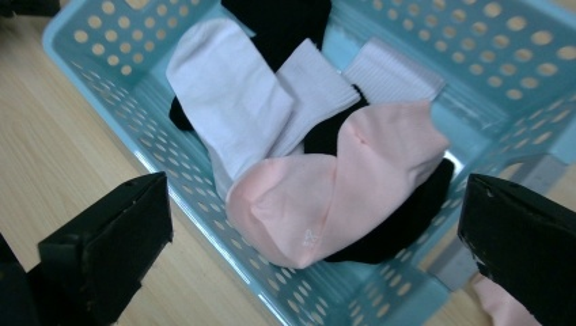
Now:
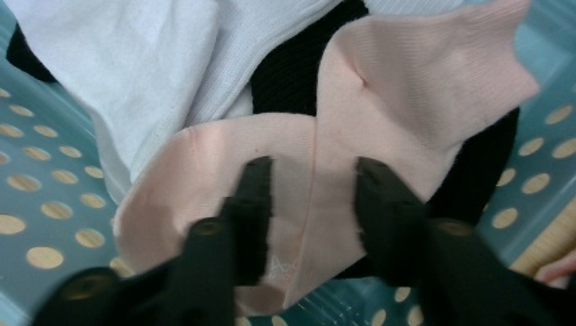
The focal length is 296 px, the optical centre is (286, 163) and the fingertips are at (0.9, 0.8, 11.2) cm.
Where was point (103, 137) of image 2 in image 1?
[216, 162]
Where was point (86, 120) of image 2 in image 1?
[201, 154]
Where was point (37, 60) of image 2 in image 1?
[186, 118]
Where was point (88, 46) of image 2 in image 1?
[217, 113]
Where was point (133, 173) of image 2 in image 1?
[234, 180]
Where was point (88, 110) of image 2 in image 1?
[208, 147]
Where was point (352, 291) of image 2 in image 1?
[354, 278]
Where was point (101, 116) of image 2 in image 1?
[215, 150]
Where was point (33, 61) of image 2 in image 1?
[183, 118]
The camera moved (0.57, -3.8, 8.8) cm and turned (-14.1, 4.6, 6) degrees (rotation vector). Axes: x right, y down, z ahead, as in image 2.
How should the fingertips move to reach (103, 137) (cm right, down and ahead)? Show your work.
Same point in image 1: (216, 162)
Lens distortion: small
With the camera's turn undone = (216, 162) rotated by (14.1, -4.6, -6) degrees = (184, 96)
Shift in x = 184 − 103 = 81 px
Pixels from centre = 184 − 286 = -102 px
Depth = (focal length × move right − pixels from centre × move ahead) / shift = (296 × 0.57 − (-102) × 8.8) / 81 = (168.72 − (-897.6)) / 81 = 1066.32 / 81 = 13.2 cm
Right of the camera = (x − centre x) × depth / focal length = (103 − 286) × 13.2 / 296 = -8.2 cm
Down from the camera = (y − centre y) × depth / focal length = (137 − 163) × 13.2 / 296 = -1.2 cm
Offset = (right, down, depth) − fingertips = (-8.2, -1.2, 13.2) − (0.9, 0.8, 11.2) = (-9.1, -2.0, 2.0) cm
Would closing now pinch that exact spot? no
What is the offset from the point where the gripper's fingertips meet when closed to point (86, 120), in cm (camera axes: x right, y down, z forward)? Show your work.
Same point in image 1: (201, 154)
Lens distortion: small
With the camera's turn undone = (201, 154) rotated by (14.1, -4.6, -6) degrees = (166, 89)
Shift in x = 166 − 86 = 80 px
Pixels from centre = 166 − 286 = -120 px
Depth = (focal length × move right − pixels from centre × move ahead) / shift = (296 × 0.57 − (-120) × 8.8) / 80 = (168.72 − (-1056)) / 80 = 1224.72 / 80 = 15.3 cm
Right of the camera ≈ -10.5 cm
Down from the camera ≈ -2.3 cm
Offset = (right, down, depth) − fingertips = (-10.5, -2.3, 15.3) − (0.9, 0.8, 11.2) = (-11.4, -3.1, 4.1) cm
Would closing now pinch that exact spot? no
